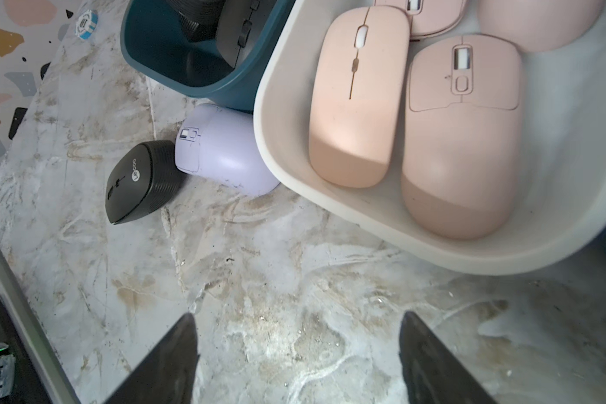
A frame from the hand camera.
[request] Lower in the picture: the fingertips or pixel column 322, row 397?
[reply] In the picture, pixel column 322, row 397 appears lower than the fingertips.
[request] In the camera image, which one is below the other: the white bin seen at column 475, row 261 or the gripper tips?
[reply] In the camera image, the gripper tips are below the white bin seen at column 475, row 261.
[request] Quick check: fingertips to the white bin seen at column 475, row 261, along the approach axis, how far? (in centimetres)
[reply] I'd say 2.0 centimetres.
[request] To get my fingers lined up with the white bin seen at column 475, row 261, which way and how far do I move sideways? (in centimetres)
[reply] Roughly 6.5 centimetres to the right for the white bin seen at column 475, row 261.
